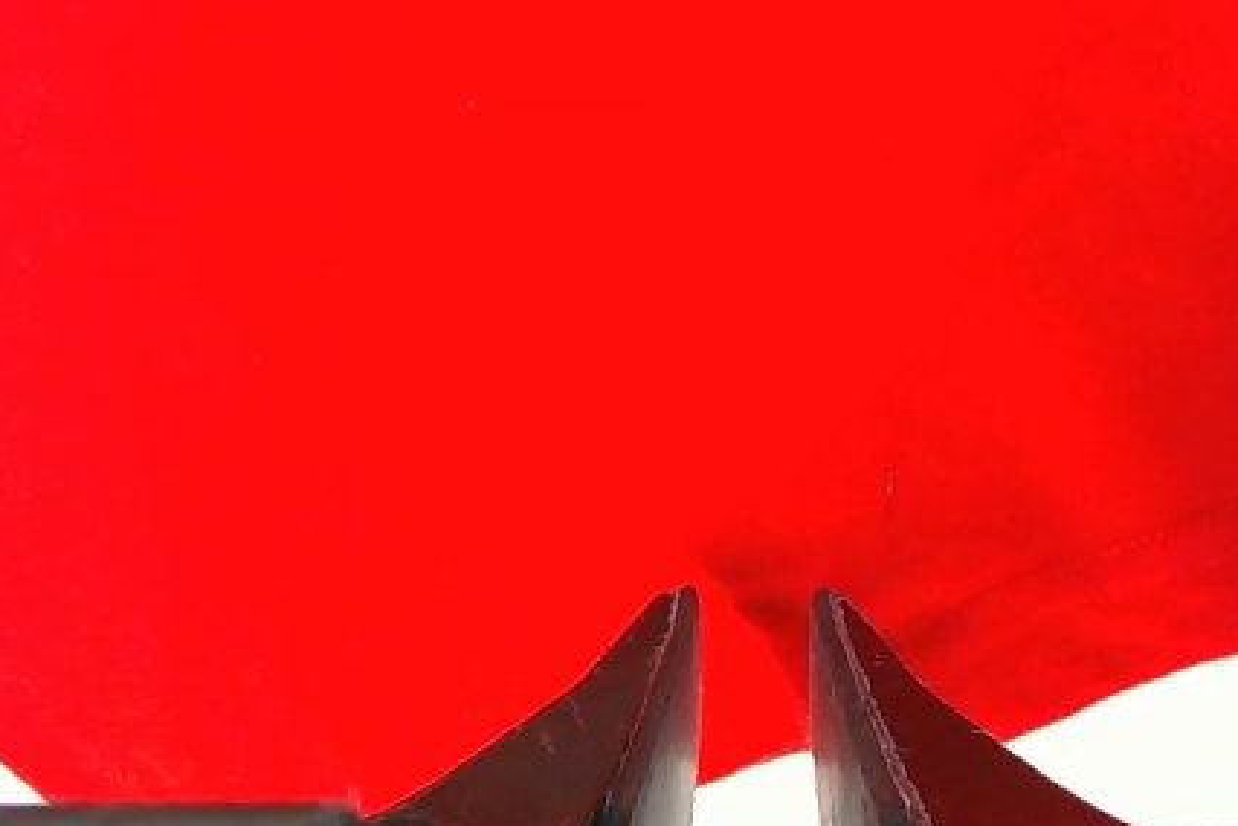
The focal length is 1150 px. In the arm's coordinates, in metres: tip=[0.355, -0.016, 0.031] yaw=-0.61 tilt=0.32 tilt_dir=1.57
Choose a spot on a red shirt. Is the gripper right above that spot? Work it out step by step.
Red shirt: at (679, 114)
Spot straight below the gripper: (777, 522)
Offset right in the image ≈ -0.012 m
Offset up in the image ≈ 0.059 m
Image right, in the arm's axes = (cos(yaw), sin(yaw)) = (cos(-0.61), sin(-0.61)) = (0.820, -0.573)
Image up, in the arm's axes = (-sin(yaw), cos(yaw)) = (0.573, 0.820)
Move = offset right × image right + offset up × image up = -0.012 × (0.820, -0.573) + 0.059 × (0.573, 0.820) = (0.024, 0.055) m
Target = tip + move = (0.355, -0.016) + (0.024, 0.055) = (0.379, 0.039) m
Length of the move = √(0.024² + 0.055²) = 0.060 m
Lined up (within 0.02 m)? 0.060 ≥ 0.02, so no
